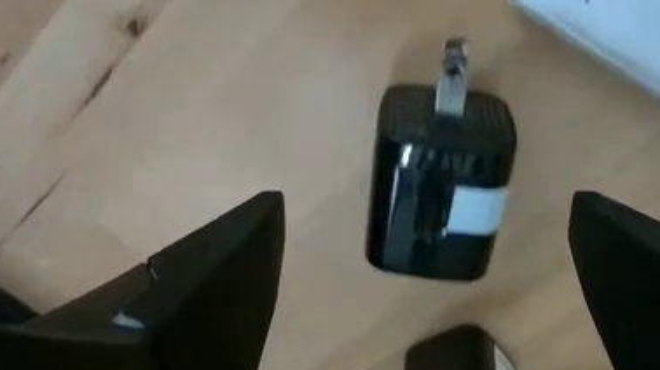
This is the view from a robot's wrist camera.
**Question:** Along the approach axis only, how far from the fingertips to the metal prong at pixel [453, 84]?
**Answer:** 2.9 centimetres

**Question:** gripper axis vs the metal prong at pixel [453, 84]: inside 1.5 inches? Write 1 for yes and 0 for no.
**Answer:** 1

